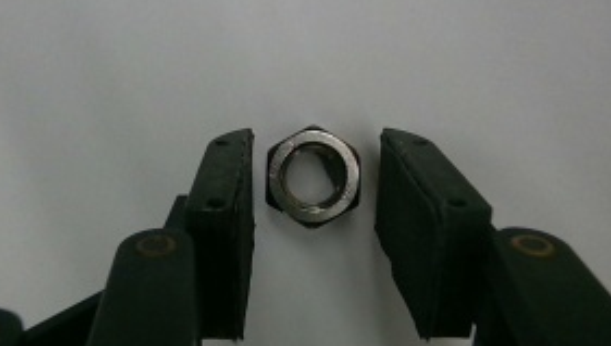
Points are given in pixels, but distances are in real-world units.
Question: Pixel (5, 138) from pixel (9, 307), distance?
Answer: 0.043 m

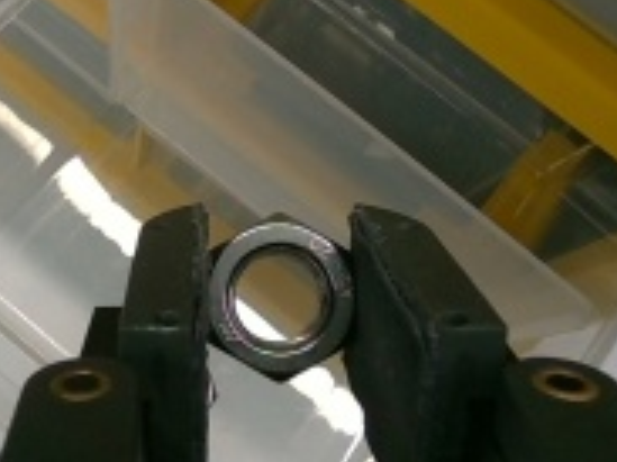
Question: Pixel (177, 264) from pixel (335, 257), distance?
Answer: 0.024 m

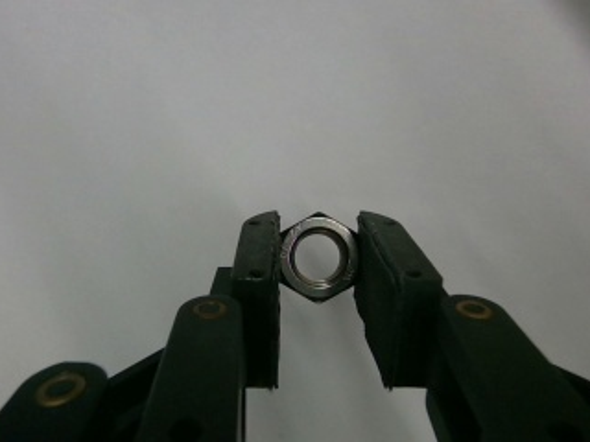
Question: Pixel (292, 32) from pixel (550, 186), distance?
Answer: 0.109 m

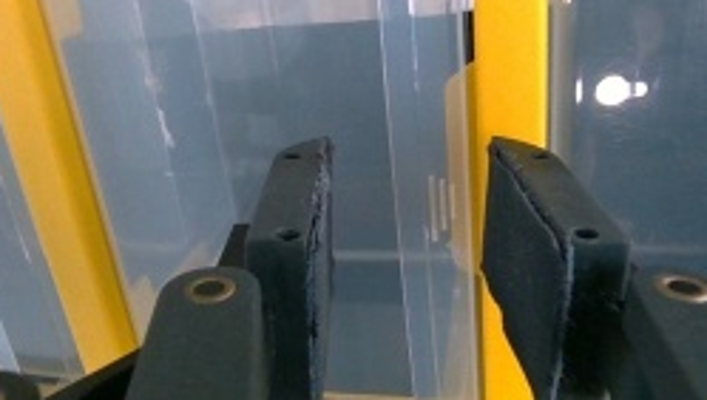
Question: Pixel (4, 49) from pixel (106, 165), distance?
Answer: 0.029 m

